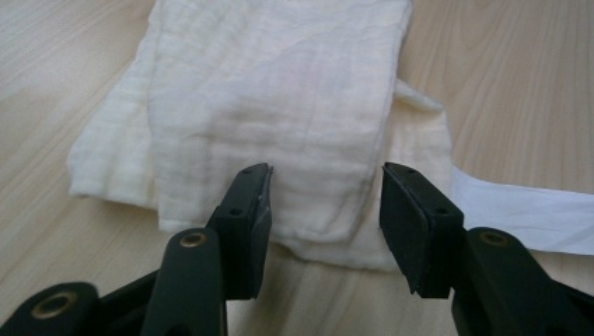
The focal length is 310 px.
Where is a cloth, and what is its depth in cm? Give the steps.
Location: (296, 97)
Endpoints: (81, 135), (449, 135)
Apparent size = 449 - 81 = 368 px
True size: about 15.9 cm
Distance from the camera = focal length * true size / apparent size = 310 * 15.9 / 368 = 13.4 cm
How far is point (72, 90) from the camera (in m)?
0.149
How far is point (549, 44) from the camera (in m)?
0.178
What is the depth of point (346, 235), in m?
0.116
